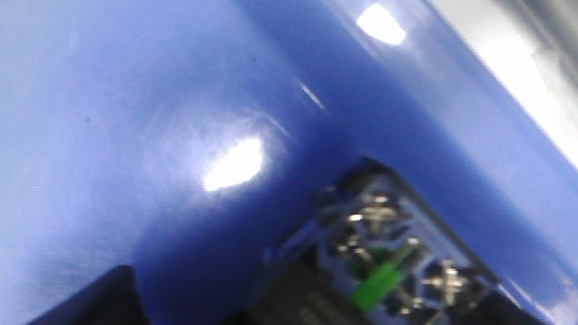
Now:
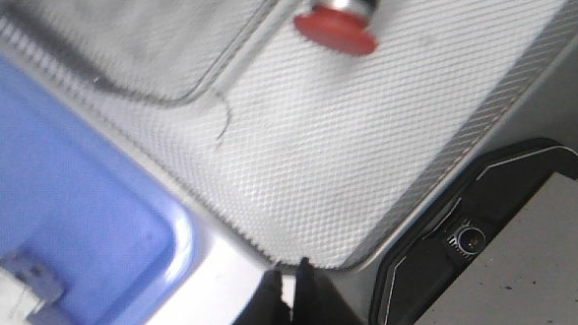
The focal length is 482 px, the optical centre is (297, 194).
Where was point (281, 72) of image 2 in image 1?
out of view
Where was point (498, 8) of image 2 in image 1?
out of view
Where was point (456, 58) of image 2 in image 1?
out of view
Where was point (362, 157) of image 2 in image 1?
out of view
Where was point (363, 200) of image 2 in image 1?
out of view
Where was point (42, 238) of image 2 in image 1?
out of view
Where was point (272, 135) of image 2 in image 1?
out of view
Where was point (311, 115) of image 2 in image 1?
out of view
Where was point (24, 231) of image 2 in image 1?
out of view
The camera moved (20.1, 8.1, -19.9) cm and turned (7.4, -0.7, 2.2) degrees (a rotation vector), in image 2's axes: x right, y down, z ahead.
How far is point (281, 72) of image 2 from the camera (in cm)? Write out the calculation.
Match in image 1: out of view, so can't triangulate
Depth by eye: about 31.1 cm
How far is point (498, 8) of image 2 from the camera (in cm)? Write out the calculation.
Match in image 1: out of view, so can't triangulate
Depth by eye: about 30.2 cm
